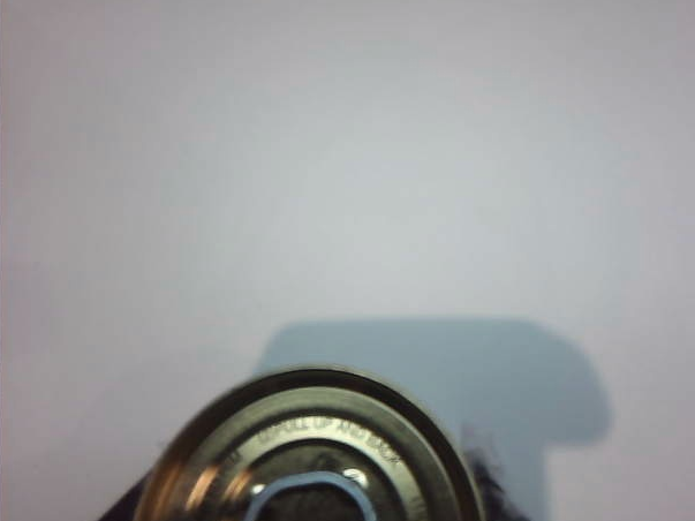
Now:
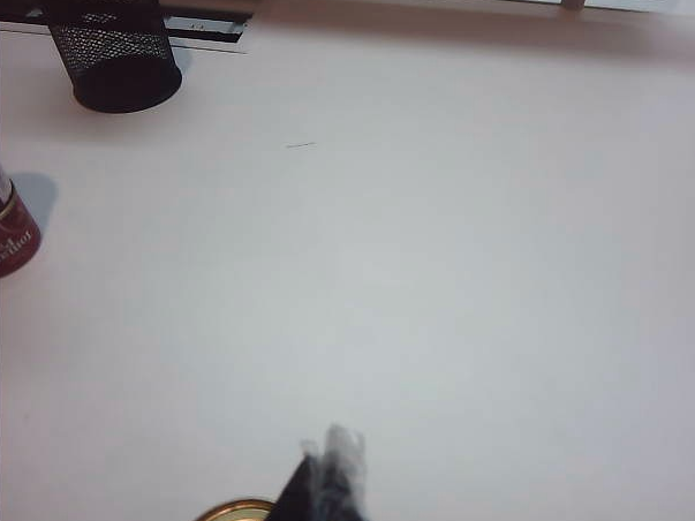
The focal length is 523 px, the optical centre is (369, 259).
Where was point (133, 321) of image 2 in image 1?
[95, 88]
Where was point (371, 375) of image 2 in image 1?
[513, 151]
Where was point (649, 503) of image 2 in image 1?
out of view
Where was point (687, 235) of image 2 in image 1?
out of view
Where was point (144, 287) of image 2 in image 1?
[108, 32]
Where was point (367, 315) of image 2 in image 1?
[495, 44]
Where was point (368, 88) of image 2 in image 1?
out of view
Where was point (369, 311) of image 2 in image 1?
[499, 37]
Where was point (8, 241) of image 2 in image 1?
out of view
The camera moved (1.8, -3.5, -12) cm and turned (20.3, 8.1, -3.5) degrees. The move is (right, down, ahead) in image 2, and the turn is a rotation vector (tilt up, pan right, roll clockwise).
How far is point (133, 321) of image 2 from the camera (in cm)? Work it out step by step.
Match in image 1: (95, 88)
Lens distortion: small
Without the rotation = (95, 88) rotated by (-20.3, -8.1, 3.5) degrees = (18, 254)
Shift in x = 18 - 133 = -115 px
Pixels from centre = 18 - 369 = -351 px
Depth = (focal length * move right - pixels from centre * move ahead) / shift = (523 * 1.8 - (-351) * (-12)) / (-115) = (941.4 - 4212) / (-115) = -3270.6 / (-115) = 28.4 cm
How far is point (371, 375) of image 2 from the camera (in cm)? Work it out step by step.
Match in image 1: (513, 151)
Lens distortion: small
Without the rotation = (513, 151) rotated by (-20.3, -8.1, 3.5) degrees = (435, 345)
Shift in x = 435 - 371 = 64 px
Pixels from centre = 435 - 369 = 66 px
Depth = (focal length * move right - pixels from centre * move ahead) / shift = (523 * 1.8 - 66 * (-12)) / 64 = (941.4 - (-792)) / 64 = 1733.4 / 64 = 27.1 cm
